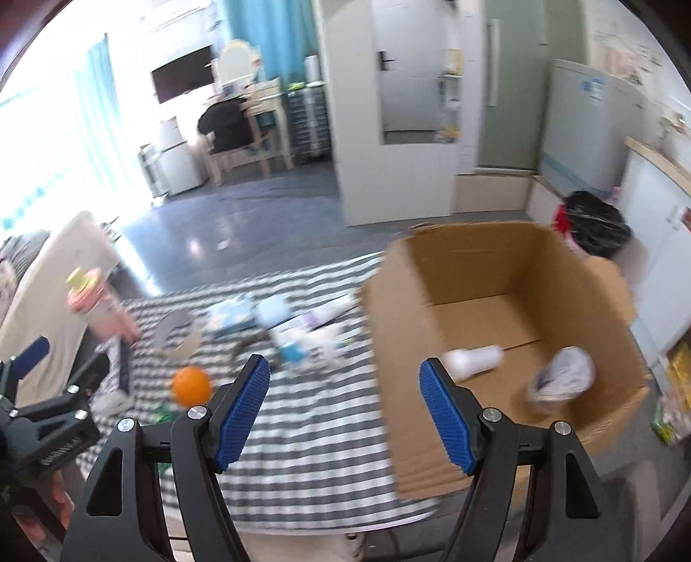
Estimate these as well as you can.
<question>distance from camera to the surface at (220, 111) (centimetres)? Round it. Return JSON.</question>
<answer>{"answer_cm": 130}</answer>
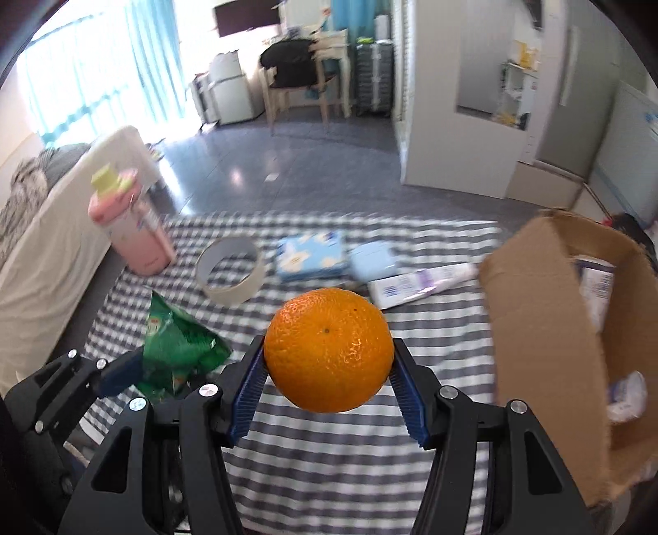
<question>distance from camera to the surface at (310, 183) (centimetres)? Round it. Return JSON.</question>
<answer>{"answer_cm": 127}</answer>
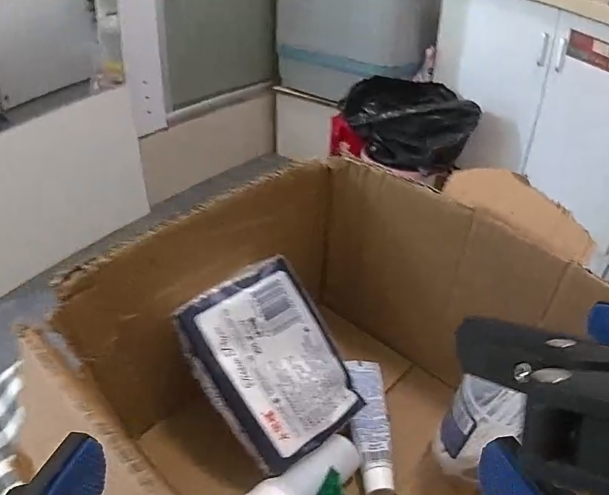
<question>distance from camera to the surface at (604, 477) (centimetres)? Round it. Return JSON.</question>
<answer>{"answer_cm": 6}</answer>
